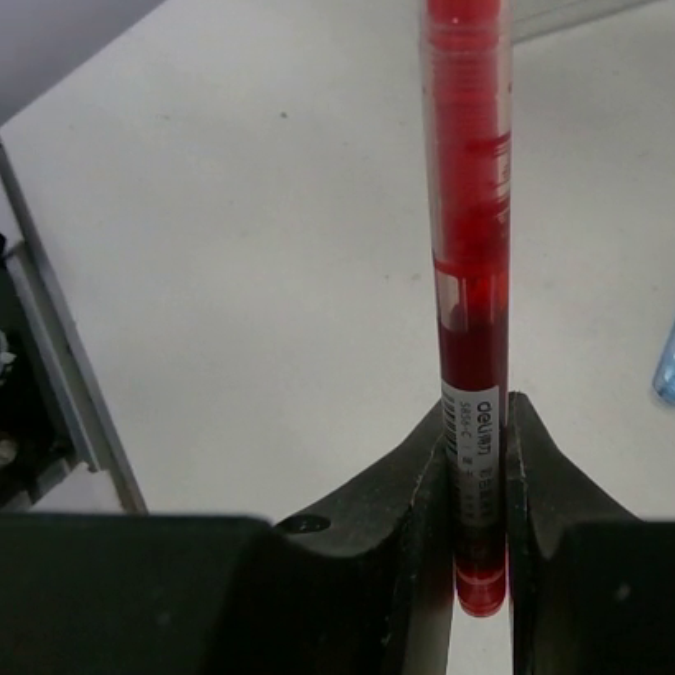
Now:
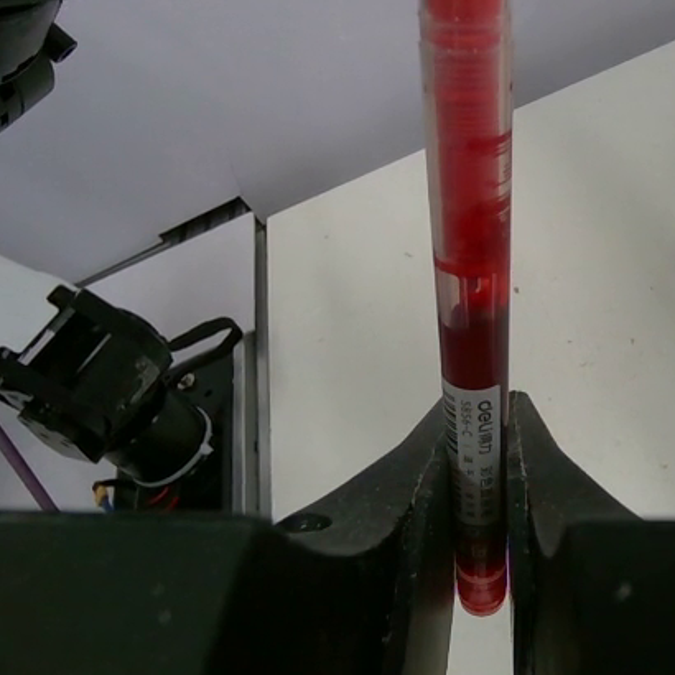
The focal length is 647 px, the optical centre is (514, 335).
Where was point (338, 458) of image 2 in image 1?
[154, 323]
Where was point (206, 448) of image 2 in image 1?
[7, 356]
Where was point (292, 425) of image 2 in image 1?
[97, 312]
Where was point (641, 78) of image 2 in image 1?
out of view
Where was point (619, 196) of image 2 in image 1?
[362, 2]
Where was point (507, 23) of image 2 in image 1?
moved
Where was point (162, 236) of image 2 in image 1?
out of view
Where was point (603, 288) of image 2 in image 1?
[367, 89]
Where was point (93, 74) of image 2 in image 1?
out of view
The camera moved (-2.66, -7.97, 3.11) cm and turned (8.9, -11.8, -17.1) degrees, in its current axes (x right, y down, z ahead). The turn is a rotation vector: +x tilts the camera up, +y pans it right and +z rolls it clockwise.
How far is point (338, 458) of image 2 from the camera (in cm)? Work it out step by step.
Match in image 1: (154, 323)
Lens distortion: small
Without the rotation = (154, 323) rotated by (-8.9, 11.8, 17.1) degrees = (315, 342)
Shift in y = 342 − 458 = -116 px
Pixels from centre = 342 − 335 = 7 px
Depth = (focal length × move down − pixels from centre × move ahead) / shift = (647 × (-7.97) − 7 × 3.11) / (-116) = (-5156.59 − 21.77) / (-116) = -5178.36 / (-116) = 44.6 cm
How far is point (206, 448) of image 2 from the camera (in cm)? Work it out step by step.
Match in image 1: (7, 356)
Lens distortion: too large to triangulate
Depth by eye ≈ 45.4 cm
